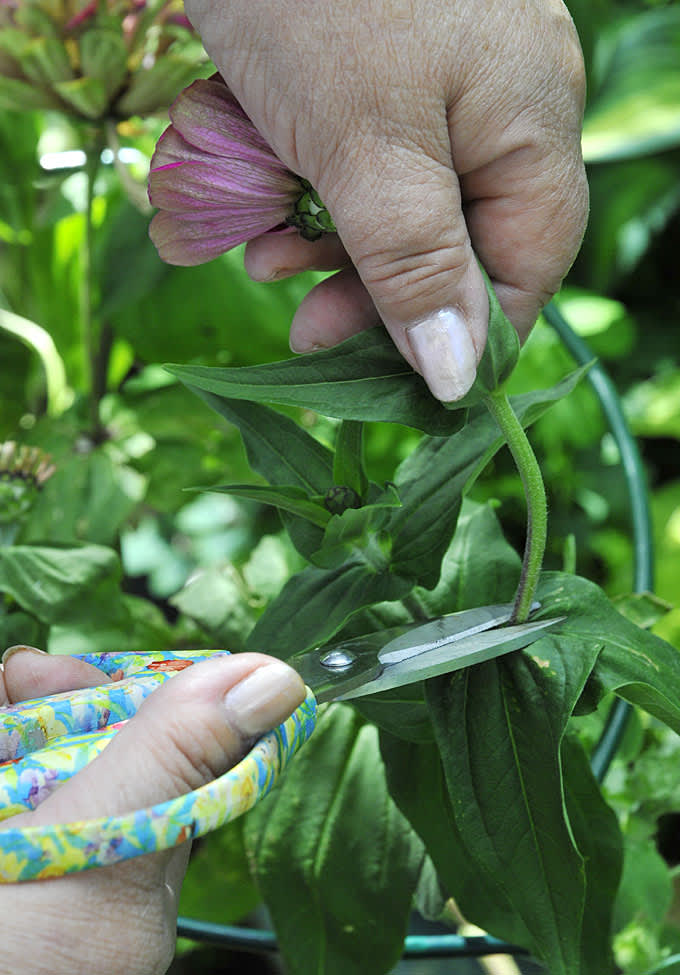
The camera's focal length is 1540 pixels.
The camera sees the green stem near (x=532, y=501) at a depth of 346 millimeters.
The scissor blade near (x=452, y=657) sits 335 millimeters from the camera.
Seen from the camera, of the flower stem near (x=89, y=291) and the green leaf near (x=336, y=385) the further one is the flower stem.
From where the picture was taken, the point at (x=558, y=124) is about 336 millimeters away.
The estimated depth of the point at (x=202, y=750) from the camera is 300 millimeters.
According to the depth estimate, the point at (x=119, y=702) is 326 millimeters from the camera.
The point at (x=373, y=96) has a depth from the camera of 317 millimeters.
